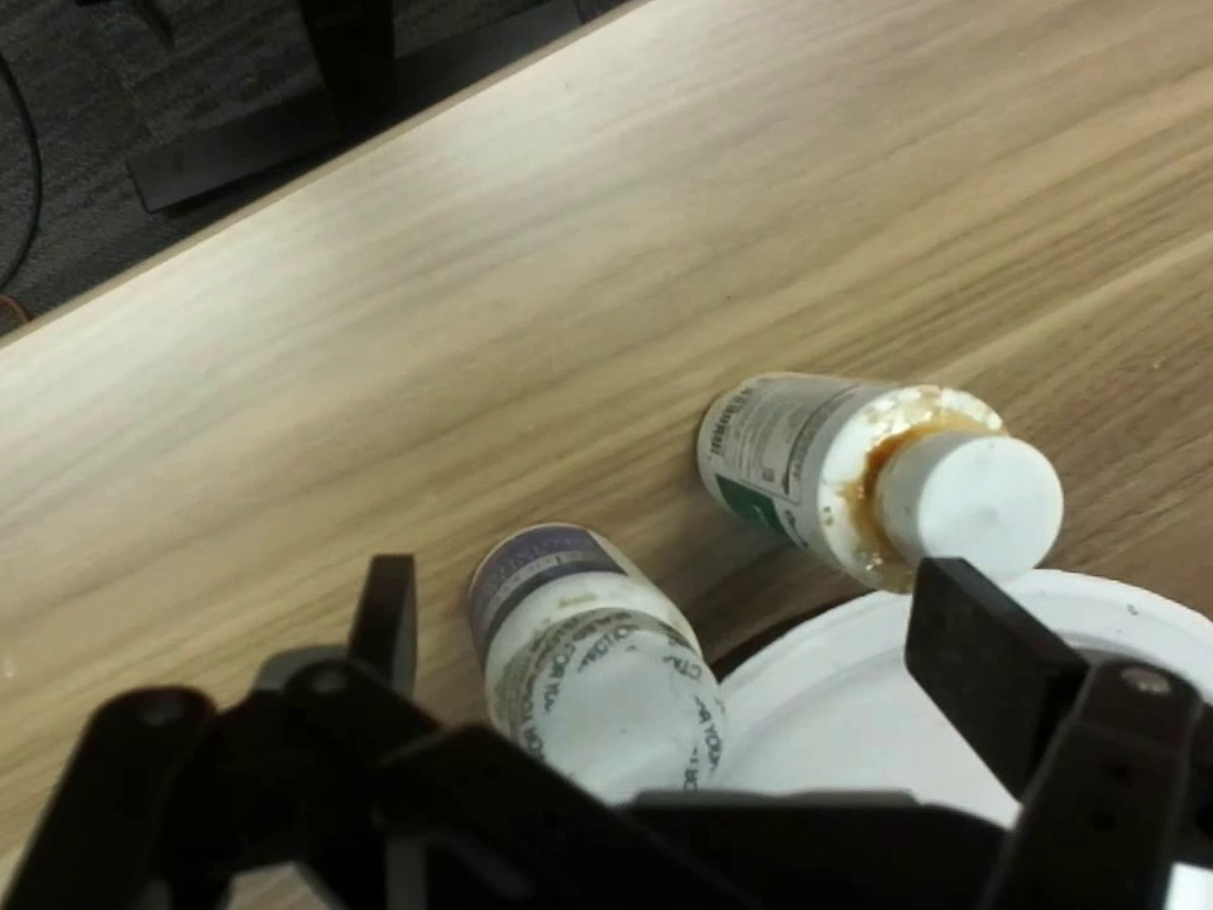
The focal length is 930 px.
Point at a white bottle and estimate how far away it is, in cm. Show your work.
Location: (877, 469)
Edge pixels: (870, 586), (888, 384)
Apparent size = sqrt((888 - 870)**2 + (586 - 384)**2) = 203 px
Real size ~ 3.9 cm
Distance from the camera = focal length * real size / apparent size = 930 * 3.9 / 203 = 17.9 cm
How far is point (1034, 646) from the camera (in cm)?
12.6
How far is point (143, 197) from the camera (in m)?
1.215
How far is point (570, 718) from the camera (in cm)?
17.0
